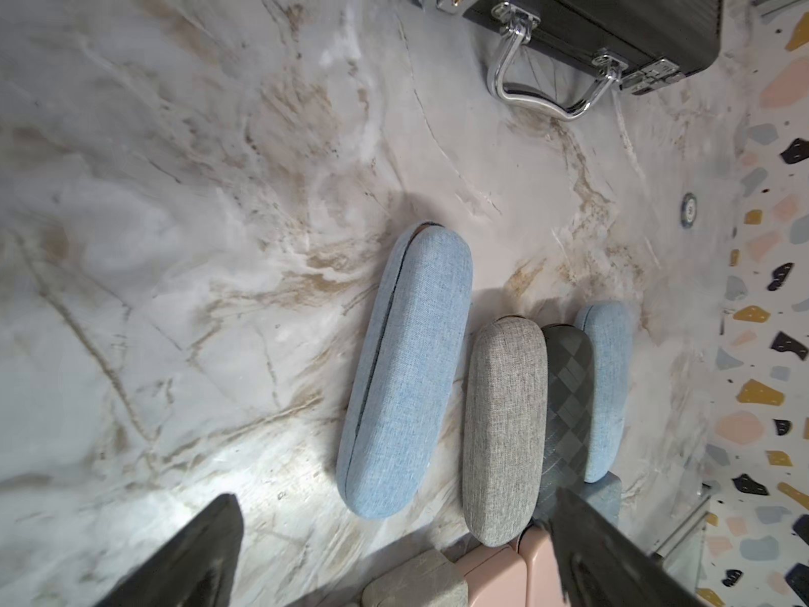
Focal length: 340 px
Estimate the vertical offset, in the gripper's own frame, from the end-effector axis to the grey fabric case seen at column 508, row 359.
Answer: 0.038 meters down
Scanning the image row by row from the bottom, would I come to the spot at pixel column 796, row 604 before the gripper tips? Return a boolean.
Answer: True
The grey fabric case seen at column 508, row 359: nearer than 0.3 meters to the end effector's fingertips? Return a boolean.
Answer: True
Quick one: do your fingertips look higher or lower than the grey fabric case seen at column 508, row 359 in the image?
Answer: Lower
